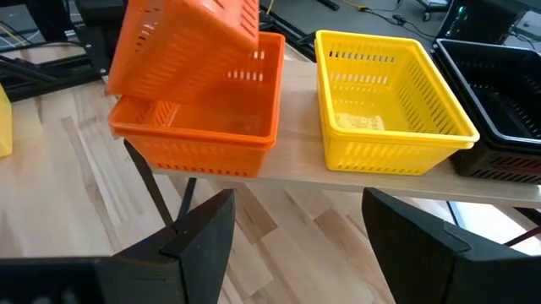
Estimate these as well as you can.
**Based on the photo, which is closer to the gripper's fingertips: the orange basket at x=213, y=136 or the yellow basket at x=397, y=125?**
the orange basket

**Imagine someone sliding the black basket at x=491, y=73 over to the yellow basket at x=397, y=125. Right or left, in the image?**
left

**depth relative to the camera, the black basket at x=491, y=73 vs the orange basket at x=213, y=136: farther or closer?**
farther

**Should the black basket at x=491, y=73 go down or up in the frame in order to reach the orange basket at x=213, y=136?**
down

